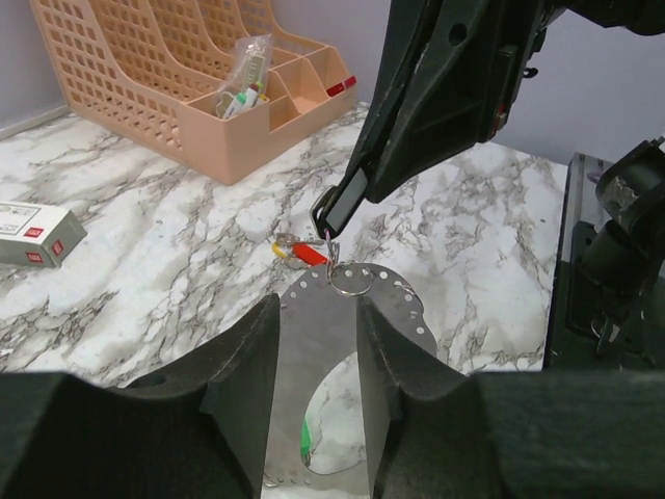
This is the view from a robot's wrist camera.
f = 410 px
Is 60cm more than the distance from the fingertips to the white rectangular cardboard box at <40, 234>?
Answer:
yep
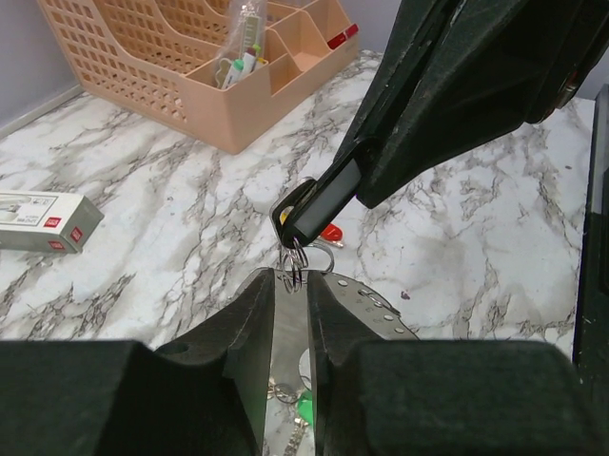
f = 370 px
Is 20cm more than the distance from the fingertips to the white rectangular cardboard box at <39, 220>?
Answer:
nope
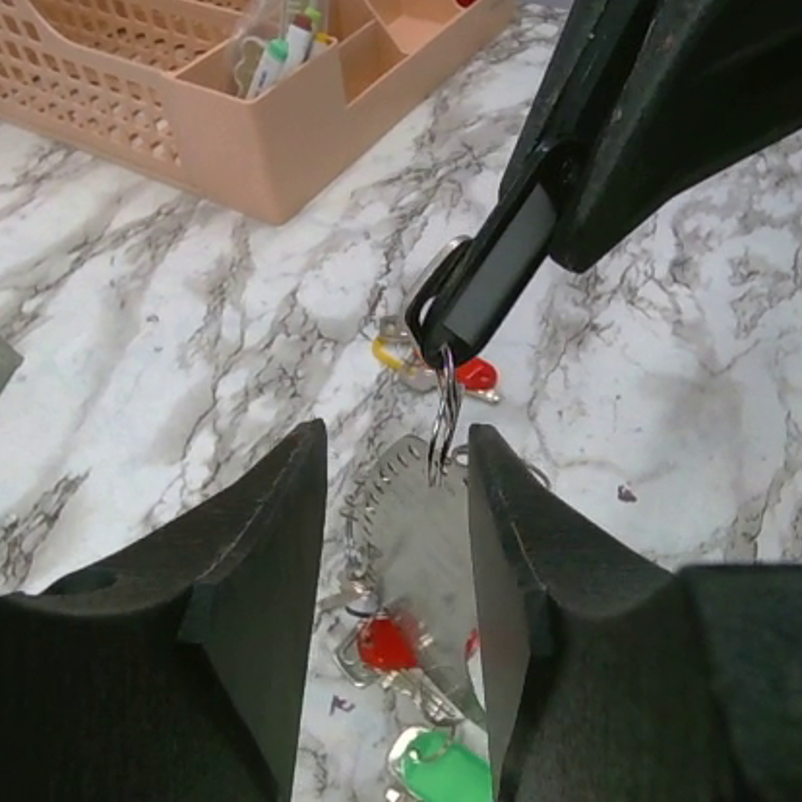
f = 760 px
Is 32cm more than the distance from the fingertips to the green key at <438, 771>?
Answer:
yep
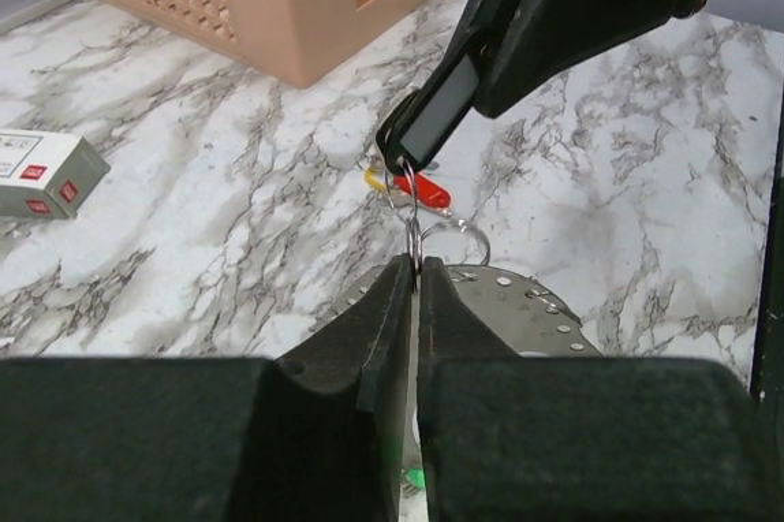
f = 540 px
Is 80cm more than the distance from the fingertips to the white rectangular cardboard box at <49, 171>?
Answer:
yep
